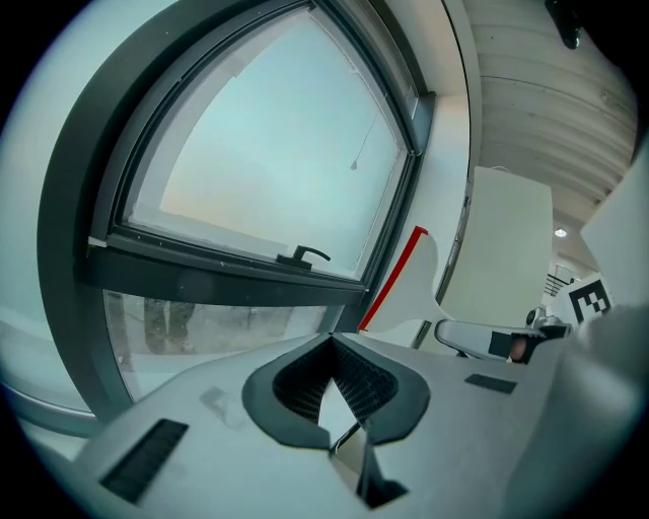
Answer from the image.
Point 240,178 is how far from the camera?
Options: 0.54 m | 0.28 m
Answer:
0.28 m
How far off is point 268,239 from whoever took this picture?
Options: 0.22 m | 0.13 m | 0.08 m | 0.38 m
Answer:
0.38 m
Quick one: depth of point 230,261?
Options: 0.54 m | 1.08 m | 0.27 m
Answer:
0.27 m
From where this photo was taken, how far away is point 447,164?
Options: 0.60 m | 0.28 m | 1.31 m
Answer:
0.60 m
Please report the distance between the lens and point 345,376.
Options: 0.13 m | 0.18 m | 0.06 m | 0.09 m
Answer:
0.09 m
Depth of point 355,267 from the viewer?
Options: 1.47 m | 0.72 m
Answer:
0.72 m
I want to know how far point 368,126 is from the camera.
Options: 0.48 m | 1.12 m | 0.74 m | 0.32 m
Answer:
0.48 m
